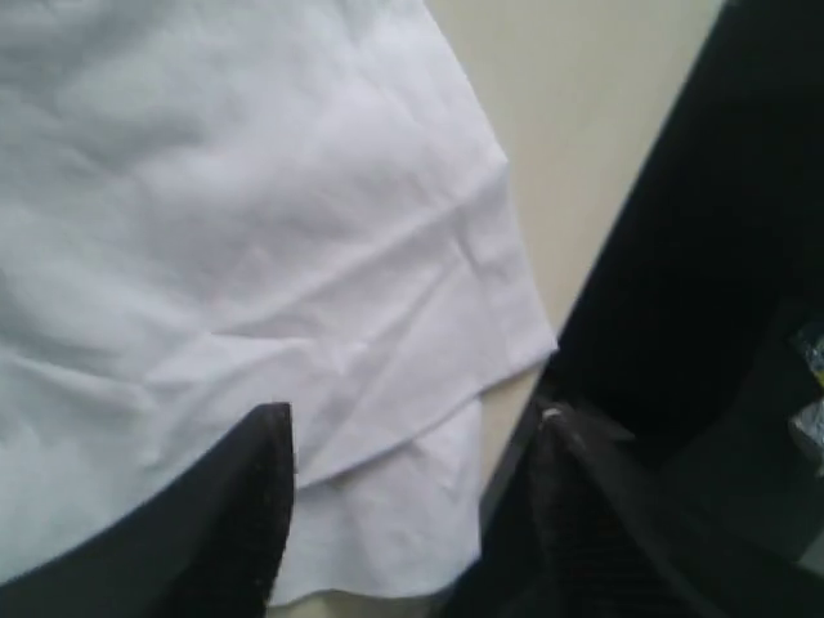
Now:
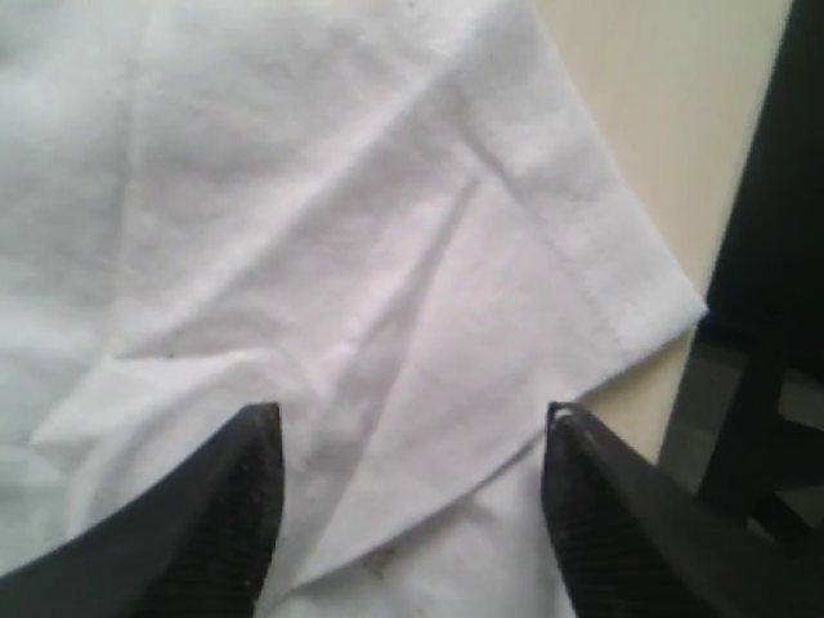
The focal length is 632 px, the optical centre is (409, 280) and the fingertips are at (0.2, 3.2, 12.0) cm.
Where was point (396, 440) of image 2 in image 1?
[376, 403]
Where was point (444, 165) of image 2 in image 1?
[443, 250]
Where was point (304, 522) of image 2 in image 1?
[309, 447]
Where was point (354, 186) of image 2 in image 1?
[391, 254]
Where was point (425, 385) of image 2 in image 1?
[402, 372]
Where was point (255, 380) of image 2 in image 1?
[300, 357]
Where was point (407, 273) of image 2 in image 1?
[407, 307]
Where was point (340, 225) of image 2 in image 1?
[376, 274]
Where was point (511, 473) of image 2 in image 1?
[439, 429]
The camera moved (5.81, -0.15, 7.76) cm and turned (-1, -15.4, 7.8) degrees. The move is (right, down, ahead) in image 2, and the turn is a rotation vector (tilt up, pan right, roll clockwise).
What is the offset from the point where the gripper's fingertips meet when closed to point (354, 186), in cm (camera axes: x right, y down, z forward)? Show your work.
Same point in image 1: (391, 254)
Lens distortion: small
With the camera's turn undone = (391, 254) rotated by (1, 15.4, -7.8) degrees = (559, 233)
Shift in x = 559 − 354 = 205 px
Pixels from centre = 559 − 409 = 150 px
Depth = (focal length × move right − pixels from centre × move ahead) ÷ shift = (632 × 5.81 − 150 × 7.76) ÷ 205 = (3671.92 − 1164) ÷ 205 = 2507.92 ÷ 205 = 12.2 cm
Right of the camera = (x − centre x) × depth ÷ focal length = (354 − 409) × 12.2 ÷ 632 = -1.1 cm
Down from the camera = (y − centre y) × depth ÷ focal length = (186 − 280) × 12.2 ÷ 632 = -1.8 cm
From the fingertips = (right, down, depth) − fingertips = (-1.1, -1.8, 12.2) − (0.2, 3.2, 12.0) = (-1.3, -5.0, 0.2) cm
Between the fingers? no
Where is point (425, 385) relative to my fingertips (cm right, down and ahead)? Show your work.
Same point in image 1: (402, 372)
Lens distortion: small
With the camera's turn undone = (402, 372) rotated by (1, 15.4, -7.8) degrees = (587, 352)
Shift in x = 587 − 425 = 162 px
Pixels from centre = 587 − 409 = 178 px
Depth = (focal length × move right − pixels from centre × move ahead) ÷ shift = (632 × 5.81 − 178 × 7.76) ÷ 162 = (3671.92 − 1381.28) ÷ 162 = 2290.64 ÷ 162 = 14.1 cm
Right of the camera = (x − centre x) × depth ÷ focal length = (425 − 409) × 14.1 ÷ 632 = 0.4 cm
Down from the camera = (y − centre y) × depth ÷ focal length = (385 − 280) × 14.1 ÷ 632 = 2.3 cm
From the fingertips = (right, down, depth) − fingertips = (0.4, 2.3, 14.1) − (0.2, 3.2, 12.0) = (0.2, -0.9, 2.1) cm
Between the fingers? no
